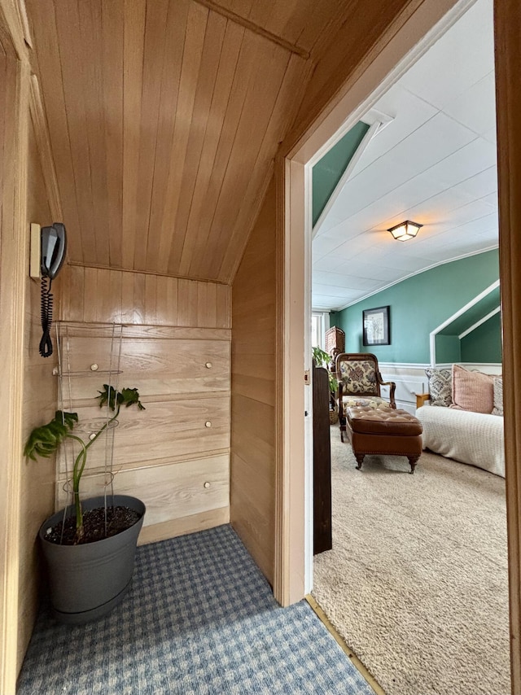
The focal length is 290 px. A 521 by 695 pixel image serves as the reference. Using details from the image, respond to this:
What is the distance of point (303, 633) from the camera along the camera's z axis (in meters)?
1.16

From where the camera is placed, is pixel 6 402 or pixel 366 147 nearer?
pixel 6 402

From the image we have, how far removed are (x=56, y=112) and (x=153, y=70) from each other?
1.34 ft

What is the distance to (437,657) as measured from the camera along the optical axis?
1082 mm

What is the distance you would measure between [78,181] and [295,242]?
40.9 inches

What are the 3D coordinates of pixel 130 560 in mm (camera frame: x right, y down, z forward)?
(-599, 983, 1317)

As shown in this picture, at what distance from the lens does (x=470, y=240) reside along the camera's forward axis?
3355 mm

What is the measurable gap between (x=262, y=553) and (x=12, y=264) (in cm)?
167

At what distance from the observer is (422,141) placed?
1.83 meters

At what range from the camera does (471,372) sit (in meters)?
3.24

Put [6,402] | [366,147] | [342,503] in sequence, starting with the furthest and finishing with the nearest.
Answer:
[342,503] → [366,147] → [6,402]

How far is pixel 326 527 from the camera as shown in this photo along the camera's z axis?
169cm

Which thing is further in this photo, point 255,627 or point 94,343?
point 94,343

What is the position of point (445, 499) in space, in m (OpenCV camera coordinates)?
(1.44, 1.18, 2.22)

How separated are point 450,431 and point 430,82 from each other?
2.92 meters

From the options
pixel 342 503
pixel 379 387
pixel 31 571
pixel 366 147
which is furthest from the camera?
pixel 379 387

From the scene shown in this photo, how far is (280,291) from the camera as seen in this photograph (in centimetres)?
133

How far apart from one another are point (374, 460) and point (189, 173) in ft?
10.1

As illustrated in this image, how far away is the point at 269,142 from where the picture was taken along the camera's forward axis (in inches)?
53.2

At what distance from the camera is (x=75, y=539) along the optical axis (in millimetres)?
1257

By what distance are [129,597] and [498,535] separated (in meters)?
2.16

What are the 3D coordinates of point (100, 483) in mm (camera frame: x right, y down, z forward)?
(-903, 765, 1611)

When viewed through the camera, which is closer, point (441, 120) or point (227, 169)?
point (227, 169)
